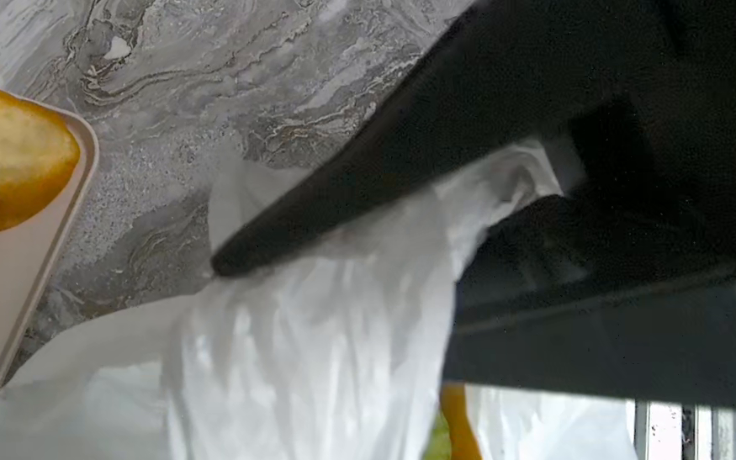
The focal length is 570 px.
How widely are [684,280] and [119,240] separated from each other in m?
0.351

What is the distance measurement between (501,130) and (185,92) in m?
0.375

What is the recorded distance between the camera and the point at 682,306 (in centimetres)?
8.8

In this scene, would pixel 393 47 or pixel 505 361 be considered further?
pixel 393 47

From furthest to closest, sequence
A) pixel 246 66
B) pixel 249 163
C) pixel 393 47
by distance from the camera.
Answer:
pixel 393 47 > pixel 246 66 > pixel 249 163

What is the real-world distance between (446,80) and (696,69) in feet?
0.100

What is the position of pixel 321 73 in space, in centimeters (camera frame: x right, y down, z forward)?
(-4.0, -11.6, 44.3)

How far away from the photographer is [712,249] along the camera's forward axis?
93mm

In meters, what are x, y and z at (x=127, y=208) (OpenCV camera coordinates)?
(-0.171, -0.014, 0.374)

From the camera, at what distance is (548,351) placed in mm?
94

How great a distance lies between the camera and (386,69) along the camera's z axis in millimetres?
455

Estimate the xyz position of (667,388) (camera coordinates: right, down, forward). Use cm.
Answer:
(4.2, 2.1, 9.2)

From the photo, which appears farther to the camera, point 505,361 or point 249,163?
point 249,163

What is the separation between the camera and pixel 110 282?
355mm

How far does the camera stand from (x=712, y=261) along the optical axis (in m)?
0.090

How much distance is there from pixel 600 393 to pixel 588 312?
0.013 meters

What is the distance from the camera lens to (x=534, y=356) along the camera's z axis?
95mm

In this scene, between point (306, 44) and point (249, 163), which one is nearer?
point (249, 163)

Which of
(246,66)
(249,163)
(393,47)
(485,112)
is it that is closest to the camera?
(485,112)

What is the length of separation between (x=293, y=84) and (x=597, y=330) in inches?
14.75

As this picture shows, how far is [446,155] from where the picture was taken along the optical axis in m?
0.088

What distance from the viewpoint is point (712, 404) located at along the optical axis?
0.091 metres

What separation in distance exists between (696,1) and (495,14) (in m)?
0.023
